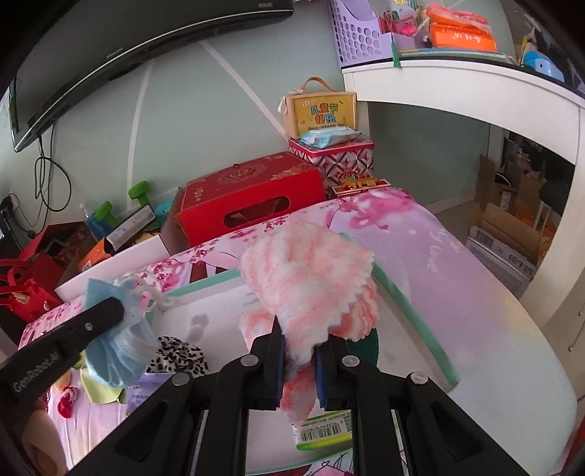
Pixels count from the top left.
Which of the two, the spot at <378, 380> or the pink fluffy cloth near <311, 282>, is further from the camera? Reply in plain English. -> Between the spot at <378, 380> and the pink fluffy cloth near <311, 282>, the more distant from the lens is the pink fluffy cloth near <311, 282>.
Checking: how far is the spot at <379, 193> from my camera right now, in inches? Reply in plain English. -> The camera is separated from the spot at <379, 193> by 16.5 in.
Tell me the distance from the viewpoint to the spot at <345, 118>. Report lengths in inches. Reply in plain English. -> The camera is separated from the spot at <345, 118> by 22.6 in.
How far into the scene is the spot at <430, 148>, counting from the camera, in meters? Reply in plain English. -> The estimated depth of the spot at <430, 148> from the camera is 0.847 m.
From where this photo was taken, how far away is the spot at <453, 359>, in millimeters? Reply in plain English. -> The spot at <453, 359> appears at a camera distance of 165 mm.
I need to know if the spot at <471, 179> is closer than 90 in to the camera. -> Yes
